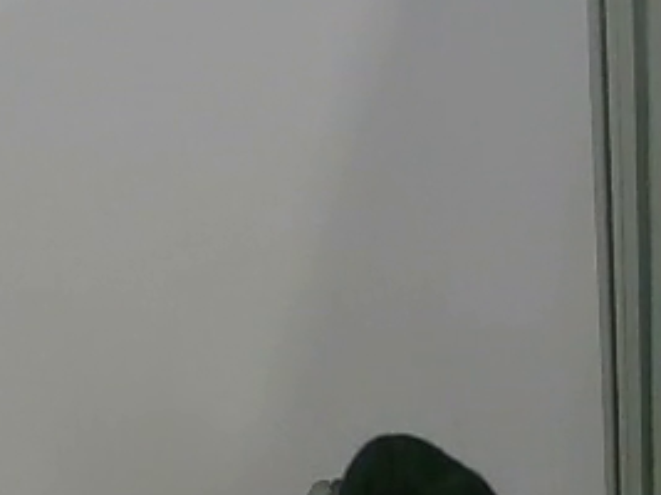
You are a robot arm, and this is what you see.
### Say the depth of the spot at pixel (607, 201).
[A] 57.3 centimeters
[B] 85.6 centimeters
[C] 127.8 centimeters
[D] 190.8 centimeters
[A] 57.3 centimeters

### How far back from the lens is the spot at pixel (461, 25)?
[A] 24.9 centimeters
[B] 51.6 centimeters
[B] 51.6 centimeters

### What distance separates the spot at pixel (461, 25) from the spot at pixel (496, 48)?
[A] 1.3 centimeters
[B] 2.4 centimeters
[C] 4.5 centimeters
[B] 2.4 centimeters

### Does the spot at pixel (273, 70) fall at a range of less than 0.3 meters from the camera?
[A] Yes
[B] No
[B] No

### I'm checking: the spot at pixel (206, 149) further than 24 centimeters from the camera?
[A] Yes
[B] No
[A] Yes

